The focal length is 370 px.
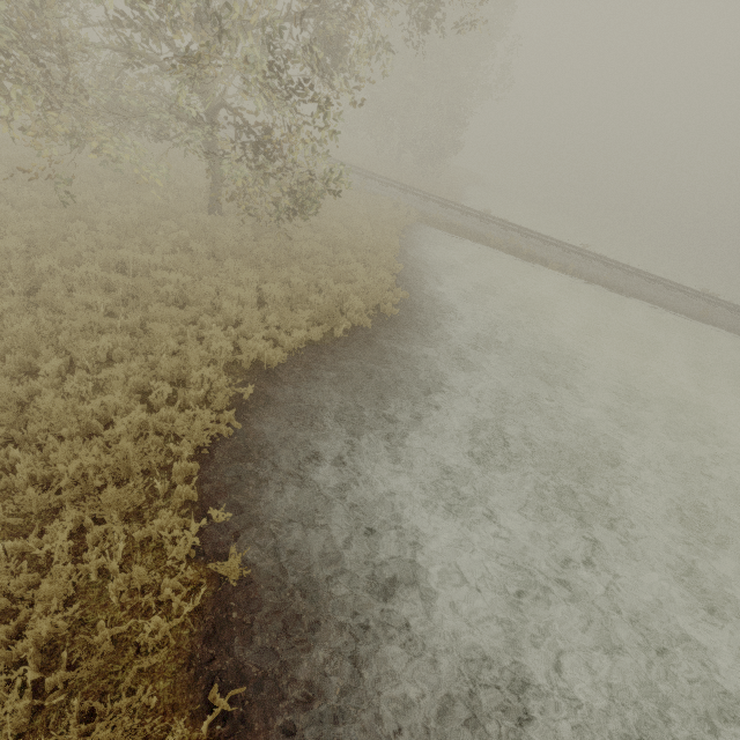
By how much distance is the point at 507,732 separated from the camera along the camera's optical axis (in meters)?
4.70

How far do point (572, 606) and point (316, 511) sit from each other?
4.68m

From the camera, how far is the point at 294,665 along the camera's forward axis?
4.54 m

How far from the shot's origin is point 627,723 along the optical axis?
521 centimetres

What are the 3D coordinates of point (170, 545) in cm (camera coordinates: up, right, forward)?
(-243, -277, 513)

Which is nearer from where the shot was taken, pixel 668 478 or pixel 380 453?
pixel 380 453

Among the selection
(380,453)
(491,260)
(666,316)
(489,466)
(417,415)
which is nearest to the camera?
(380,453)

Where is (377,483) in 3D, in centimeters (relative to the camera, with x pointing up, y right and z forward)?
(-216, 14, 703)

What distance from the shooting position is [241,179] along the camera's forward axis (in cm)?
973

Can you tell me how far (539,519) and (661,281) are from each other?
83.1 ft

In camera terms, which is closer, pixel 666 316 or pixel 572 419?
pixel 572 419

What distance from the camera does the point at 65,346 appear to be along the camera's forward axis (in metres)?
6.84

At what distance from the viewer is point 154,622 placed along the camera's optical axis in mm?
4281

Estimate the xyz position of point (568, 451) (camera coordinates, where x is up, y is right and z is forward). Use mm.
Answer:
(-2100, 5108, 9531)

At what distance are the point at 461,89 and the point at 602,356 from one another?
23.5 meters

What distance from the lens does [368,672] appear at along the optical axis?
15.5ft

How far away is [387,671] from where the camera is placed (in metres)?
4.80

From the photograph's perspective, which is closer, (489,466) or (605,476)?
(489,466)

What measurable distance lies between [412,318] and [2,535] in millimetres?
10583

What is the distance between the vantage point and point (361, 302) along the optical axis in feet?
36.2

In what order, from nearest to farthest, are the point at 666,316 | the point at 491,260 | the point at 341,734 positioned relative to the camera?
the point at 341,734, the point at 491,260, the point at 666,316

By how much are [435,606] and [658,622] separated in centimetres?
433
